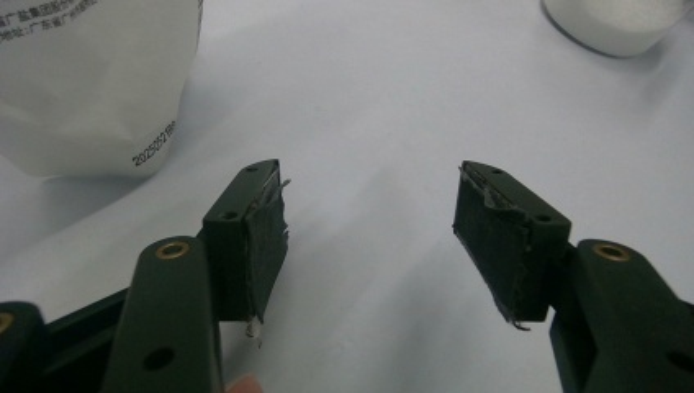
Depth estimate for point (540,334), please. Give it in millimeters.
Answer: 123 mm
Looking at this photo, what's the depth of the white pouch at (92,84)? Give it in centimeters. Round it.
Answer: 9 cm
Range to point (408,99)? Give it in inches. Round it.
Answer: 7 in
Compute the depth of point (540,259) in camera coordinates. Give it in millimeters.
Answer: 73 mm
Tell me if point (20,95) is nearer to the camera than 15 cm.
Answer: Yes
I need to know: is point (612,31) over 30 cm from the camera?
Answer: No
